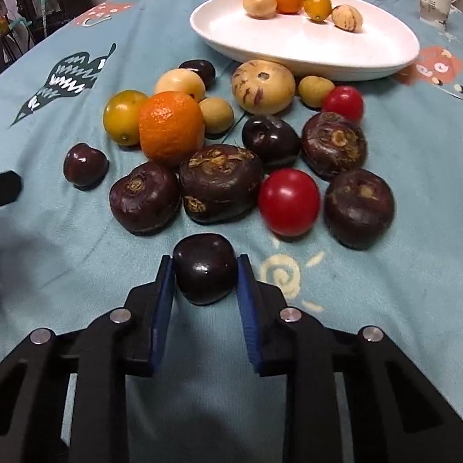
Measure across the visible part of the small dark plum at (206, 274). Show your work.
Real size ≈ 3.2 cm
Edges: (200, 233), (211, 303)
Apparent size = √((211 − 200)² + (303 − 233)²) = 71 px
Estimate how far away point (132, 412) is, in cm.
9.0
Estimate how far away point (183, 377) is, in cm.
10.0
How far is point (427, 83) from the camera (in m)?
0.186
